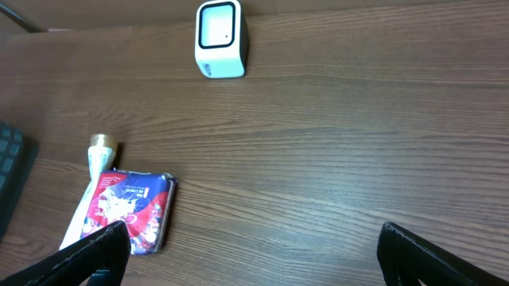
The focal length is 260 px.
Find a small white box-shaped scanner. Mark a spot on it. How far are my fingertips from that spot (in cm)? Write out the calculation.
Where the fingertips would meet: pixel (251, 236), depth ≈ 9.5 cm
Small white box-shaped scanner: pixel (221, 44), depth ≈ 46.6 cm
Forward = object depth − fingertip depth = 46.6 − 9.5 = 37.1 cm
Right of the fingertips ≈ -5.5 cm
Down from the fingertips ≈ -21.2 cm
Distance = √(forward² + right² + down²) = √(37.1² + (-5.5)² + (-21.2)²) = 43.1 cm
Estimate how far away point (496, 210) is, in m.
0.32
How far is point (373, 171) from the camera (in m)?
0.38
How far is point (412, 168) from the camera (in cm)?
36.7
